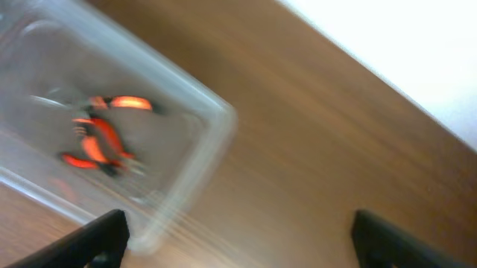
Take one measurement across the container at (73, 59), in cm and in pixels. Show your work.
True span ≈ 25.9 cm
Edges: (44, 203), (133, 36)
Span in the image = √((133 - 44)² + (203 - 36)²) = 189 px
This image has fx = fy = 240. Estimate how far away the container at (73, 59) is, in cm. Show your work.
Distance = focal length · true span / span in the image = 240 · 25.9 / 189 = 32.9 cm
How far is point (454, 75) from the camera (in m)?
0.370
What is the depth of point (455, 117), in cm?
44.1
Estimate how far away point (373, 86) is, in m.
0.446
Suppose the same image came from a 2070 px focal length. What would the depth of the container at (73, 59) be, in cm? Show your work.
Distance = focal length · true span / span in the image = 2070 · 25.9 / 189 = 283.7 cm
